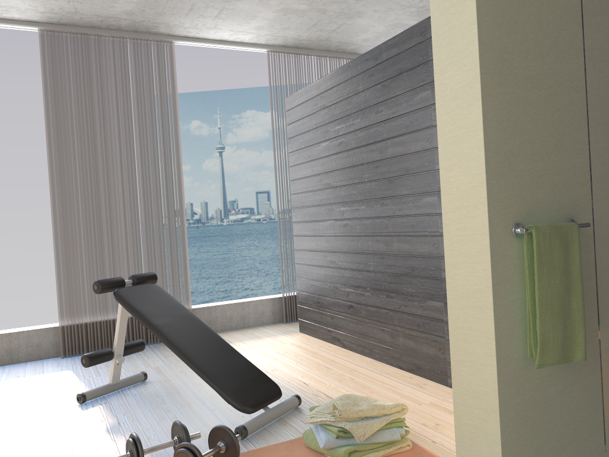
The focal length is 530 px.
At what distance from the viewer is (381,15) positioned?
4.60m

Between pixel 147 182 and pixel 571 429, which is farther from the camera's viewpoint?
pixel 147 182

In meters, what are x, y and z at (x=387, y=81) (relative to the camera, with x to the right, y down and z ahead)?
(0.54, -0.95, 3.42)

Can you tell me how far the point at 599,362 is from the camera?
1771mm

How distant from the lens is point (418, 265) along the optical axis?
3.25 m

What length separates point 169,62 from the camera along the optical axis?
15.8 ft

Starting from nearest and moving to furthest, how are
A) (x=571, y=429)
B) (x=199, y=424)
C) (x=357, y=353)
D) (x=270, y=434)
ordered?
1. (x=571, y=429)
2. (x=270, y=434)
3. (x=199, y=424)
4. (x=357, y=353)

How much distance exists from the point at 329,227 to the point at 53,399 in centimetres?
227

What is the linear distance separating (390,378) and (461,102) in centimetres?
214

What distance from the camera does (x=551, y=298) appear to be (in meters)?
1.57

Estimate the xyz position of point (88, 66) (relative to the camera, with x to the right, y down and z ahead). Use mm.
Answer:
(-1847, -1383, 4519)

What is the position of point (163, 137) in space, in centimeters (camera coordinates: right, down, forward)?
(-128, -83, 481)

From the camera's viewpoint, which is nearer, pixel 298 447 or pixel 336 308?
pixel 298 447

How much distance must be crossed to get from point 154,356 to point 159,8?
278cm

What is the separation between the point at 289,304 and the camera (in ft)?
17.4

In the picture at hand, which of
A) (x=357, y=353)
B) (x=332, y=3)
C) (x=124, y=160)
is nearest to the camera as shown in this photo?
(x=357, y=353)

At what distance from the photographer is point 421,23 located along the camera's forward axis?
3.08m

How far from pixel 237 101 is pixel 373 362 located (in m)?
32.2

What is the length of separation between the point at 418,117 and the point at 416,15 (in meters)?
1.95

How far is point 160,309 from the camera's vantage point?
10.1 ft

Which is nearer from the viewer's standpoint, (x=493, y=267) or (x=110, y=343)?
(x=493, y=267)

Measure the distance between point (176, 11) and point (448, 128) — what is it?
3289 mm

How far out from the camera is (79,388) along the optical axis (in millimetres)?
3513
